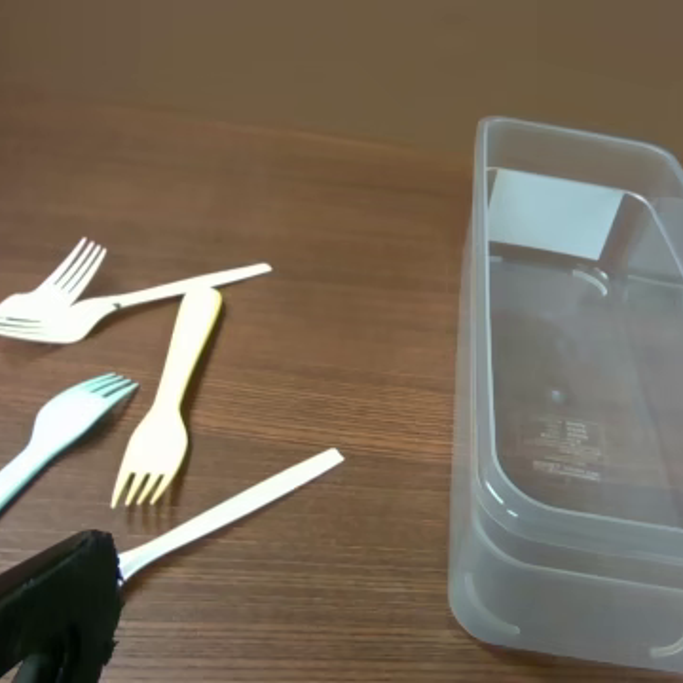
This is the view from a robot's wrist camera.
Query: how far forward along the tool axis is the white plastic fork at (63, 285) relative to the finger tips
(Unit: cm) Digits only.
Result: 26.5
Query: Exercise: find the lateral displacement from the fingertips to the white plastic fork at (63, 285). (Unit: cm) Digits only. Count right as positive.
Result: -20.6
